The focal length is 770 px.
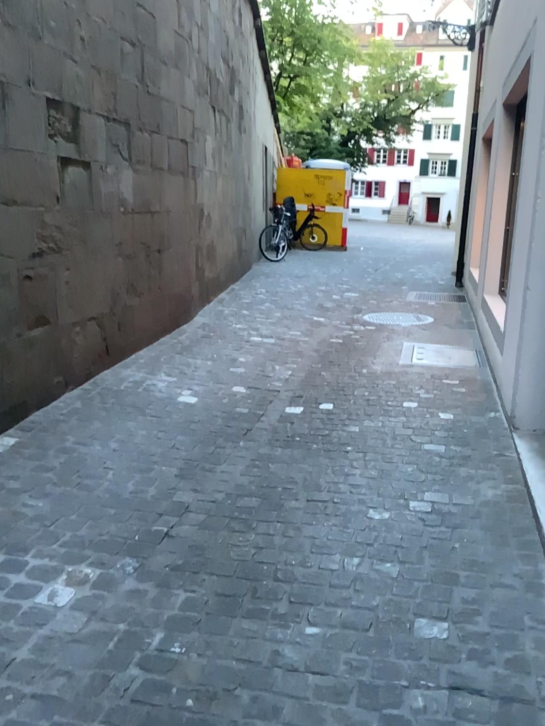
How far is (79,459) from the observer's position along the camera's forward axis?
3.55 metres

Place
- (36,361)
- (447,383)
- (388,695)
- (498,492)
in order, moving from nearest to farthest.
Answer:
(388,695)
(498,492)
(36,361)
(447,383)

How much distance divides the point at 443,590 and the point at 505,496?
857mm

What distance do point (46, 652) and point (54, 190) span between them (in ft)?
9.02

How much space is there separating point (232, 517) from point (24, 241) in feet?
6.14

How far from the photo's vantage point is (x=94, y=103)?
472 cm

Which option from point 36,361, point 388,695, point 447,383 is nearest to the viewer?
point 388,695

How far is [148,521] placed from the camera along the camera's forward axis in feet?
9.78

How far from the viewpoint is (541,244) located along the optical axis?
366 cm

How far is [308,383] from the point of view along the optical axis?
16.2ft

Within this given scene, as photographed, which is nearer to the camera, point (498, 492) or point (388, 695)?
point (388, 695)

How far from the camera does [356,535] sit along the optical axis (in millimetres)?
2875

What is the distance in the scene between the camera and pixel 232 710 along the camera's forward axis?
1953 mm

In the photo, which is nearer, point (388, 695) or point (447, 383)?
point (388, 695)

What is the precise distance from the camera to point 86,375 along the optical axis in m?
4.78

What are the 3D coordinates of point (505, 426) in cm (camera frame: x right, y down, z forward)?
(124, 34, 411)

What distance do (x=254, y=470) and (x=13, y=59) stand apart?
230 cm

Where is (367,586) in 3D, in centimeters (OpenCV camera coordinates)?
(31, 72, 252)

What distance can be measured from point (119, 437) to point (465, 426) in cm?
180

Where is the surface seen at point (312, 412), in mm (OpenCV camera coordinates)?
(226, 277, 4356)

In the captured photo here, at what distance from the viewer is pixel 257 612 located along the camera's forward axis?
238 cm

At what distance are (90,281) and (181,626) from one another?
2.91 meters
